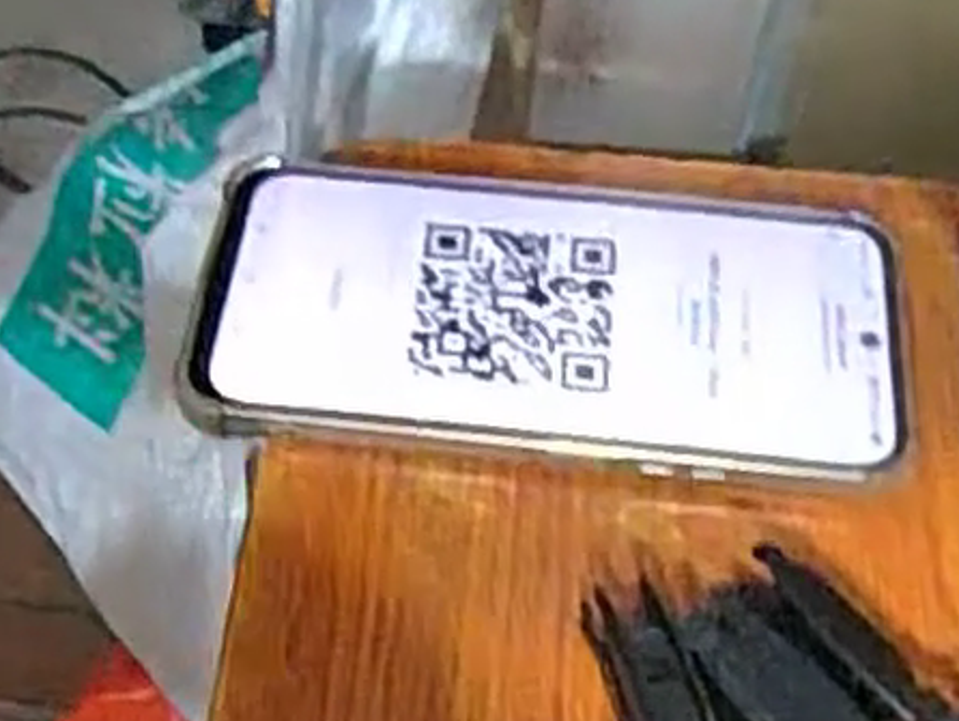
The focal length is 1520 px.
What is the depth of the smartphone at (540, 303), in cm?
36.6
